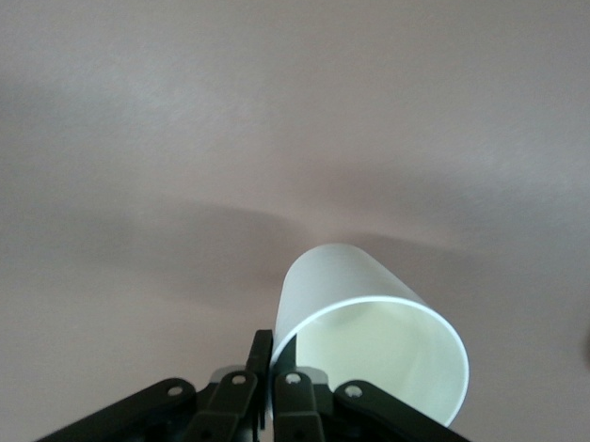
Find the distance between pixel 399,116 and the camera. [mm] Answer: 254
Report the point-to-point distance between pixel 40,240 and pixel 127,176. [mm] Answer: 86
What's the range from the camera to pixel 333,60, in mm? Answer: 246
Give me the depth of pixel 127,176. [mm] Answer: 263
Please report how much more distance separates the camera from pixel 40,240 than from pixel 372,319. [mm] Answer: 51
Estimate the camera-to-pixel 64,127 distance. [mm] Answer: 257
